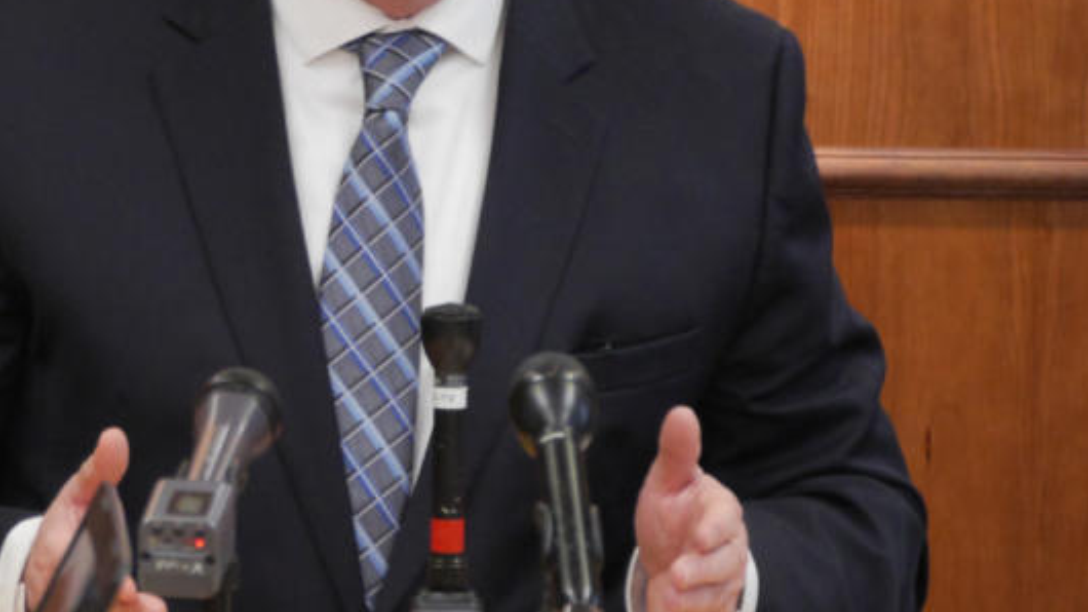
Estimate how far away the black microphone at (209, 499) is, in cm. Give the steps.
Edges: (239, 368), (169, 600)
Real span across the view ≈ 11.4 cm
Span in the image = √((239 - 169)² + (600 - 368)²) = 242 px
Focal length ≈ 6010 px
Distance from the camera = focal length × real span / span in the image = 6010 × 11.4 / 242 = 283.1 cm
